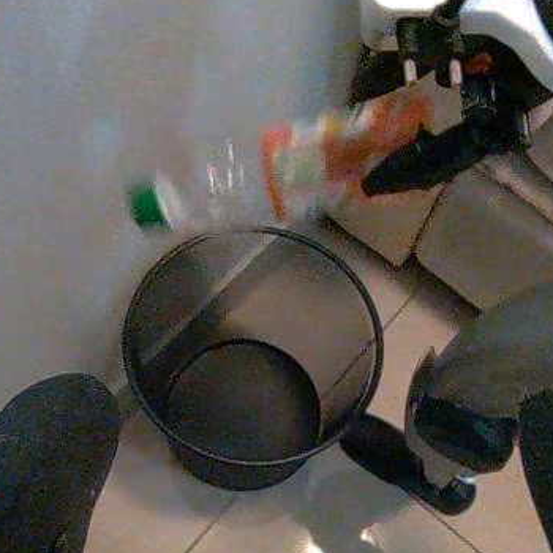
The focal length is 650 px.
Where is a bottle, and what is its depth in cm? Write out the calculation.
Location: (308, 165)
Opposite edges: (271, 126), (298, 219)
Apparent span = sqrt((298 - 271)**2 + (219 - 126)**2) = 97 px
Physical span ~ 5.6 cm
Depth = focal length * physical span / apparent span = 650 * 5.6 / 97 = 37.5 cm
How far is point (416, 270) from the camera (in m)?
0.958
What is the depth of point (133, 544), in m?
0.780
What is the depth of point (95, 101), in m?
0.440
